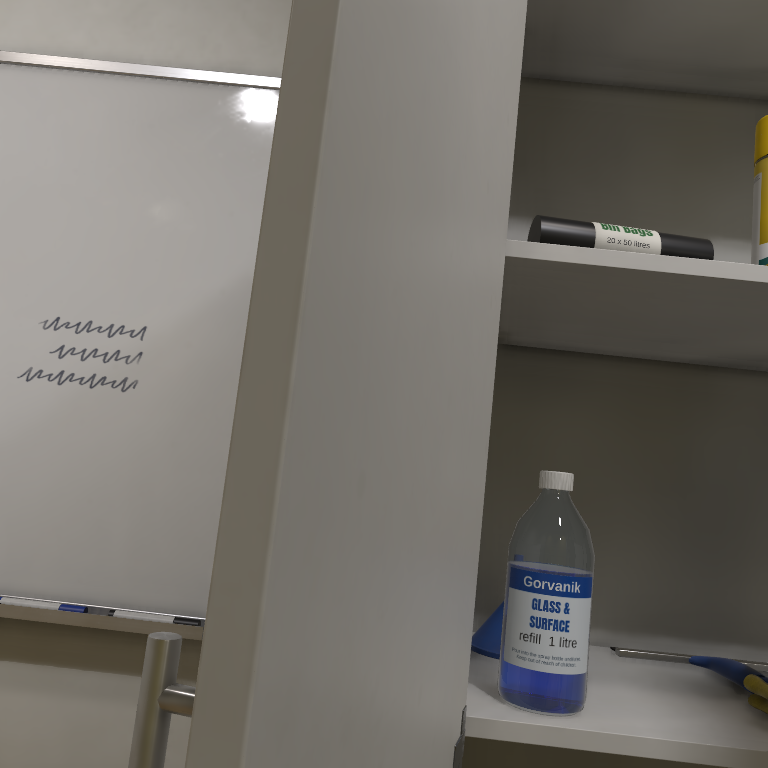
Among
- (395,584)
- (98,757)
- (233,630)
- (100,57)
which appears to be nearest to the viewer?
(233,630)

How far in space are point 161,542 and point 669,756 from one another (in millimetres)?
746

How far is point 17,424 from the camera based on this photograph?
109.6cm

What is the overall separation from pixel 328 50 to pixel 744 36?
1.023m

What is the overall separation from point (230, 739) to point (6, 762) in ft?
3.580

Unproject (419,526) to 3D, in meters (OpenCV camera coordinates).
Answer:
(0.019, 0.077, 0.378)

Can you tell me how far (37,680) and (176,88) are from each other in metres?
0.964

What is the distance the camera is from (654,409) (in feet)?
3.515

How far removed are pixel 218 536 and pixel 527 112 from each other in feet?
3.600

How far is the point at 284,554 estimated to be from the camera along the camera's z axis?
20.6 centimetres

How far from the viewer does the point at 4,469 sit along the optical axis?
1086mm

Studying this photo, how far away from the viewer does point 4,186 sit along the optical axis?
45.40 inches

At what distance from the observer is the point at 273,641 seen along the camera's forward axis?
202mm

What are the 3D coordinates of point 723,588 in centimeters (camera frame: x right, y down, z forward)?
(50.0, 30.1, 103.2)

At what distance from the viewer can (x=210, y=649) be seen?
7.73 inches

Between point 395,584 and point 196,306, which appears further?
point 196,306

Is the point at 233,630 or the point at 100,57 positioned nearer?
the point at 233,630

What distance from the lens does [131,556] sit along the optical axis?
3.494 feet

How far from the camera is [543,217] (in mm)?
743

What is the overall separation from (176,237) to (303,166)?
990mm

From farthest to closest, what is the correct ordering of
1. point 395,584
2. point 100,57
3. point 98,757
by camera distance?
1. point 100,57
2. point 98,757
3. point 395,584

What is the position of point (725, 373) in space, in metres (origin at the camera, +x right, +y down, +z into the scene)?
(0.526, -0.016, 1.078)
